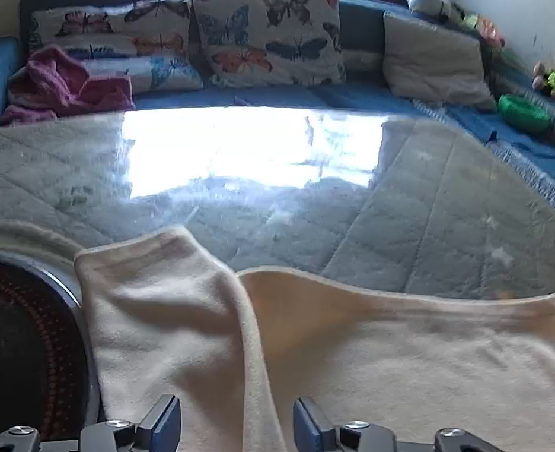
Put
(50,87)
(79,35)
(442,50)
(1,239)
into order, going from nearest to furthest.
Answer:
(1,239), (50,87), (79,35), (442,50)

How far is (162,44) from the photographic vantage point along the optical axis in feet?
5.087

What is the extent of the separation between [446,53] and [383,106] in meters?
0.630

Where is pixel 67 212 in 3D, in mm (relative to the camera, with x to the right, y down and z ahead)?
(-157, -14, 306)

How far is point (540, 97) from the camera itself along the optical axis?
188.3 centimetres

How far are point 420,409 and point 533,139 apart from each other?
1.987 metres

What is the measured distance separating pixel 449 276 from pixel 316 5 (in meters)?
1.706

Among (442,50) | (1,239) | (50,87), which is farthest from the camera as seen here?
(442,50)

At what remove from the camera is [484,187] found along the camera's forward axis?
461mm

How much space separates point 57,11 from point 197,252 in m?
1.605

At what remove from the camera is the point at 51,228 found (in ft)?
0.947

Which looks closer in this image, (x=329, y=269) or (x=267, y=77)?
(x=329, y=269)

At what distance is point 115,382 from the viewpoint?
0.637 ft

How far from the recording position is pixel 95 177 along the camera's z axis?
1.152 feet

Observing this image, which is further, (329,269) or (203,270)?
(329,269)

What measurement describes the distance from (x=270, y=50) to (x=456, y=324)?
1.644 metres

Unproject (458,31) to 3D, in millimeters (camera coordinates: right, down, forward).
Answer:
(966, -1060, 2047)

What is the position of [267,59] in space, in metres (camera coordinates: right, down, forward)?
(-0.029, -0.679, 1.697)

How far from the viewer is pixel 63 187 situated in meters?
0.333

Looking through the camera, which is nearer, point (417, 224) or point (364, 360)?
point (364, 360)

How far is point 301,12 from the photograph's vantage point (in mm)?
1699

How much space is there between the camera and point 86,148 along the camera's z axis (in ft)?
1.290

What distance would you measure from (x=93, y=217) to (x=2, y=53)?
4.331ft
